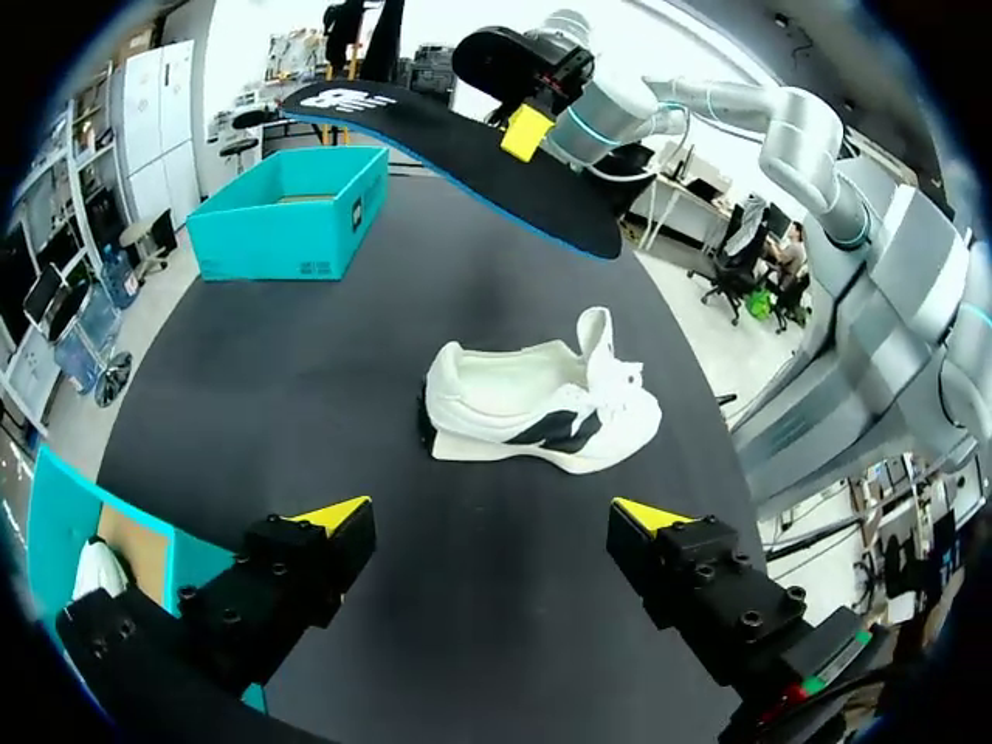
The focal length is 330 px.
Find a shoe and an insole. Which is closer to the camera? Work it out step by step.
Shoe: at (543, 406), depth ~ 29.2 cm
Insole: at (451, 148), depth ~ 14.9 cm
Depths: 14.9 < 29.2
Closer: insole
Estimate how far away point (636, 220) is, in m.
3.03
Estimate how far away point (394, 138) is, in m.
0.13
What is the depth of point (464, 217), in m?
0.68
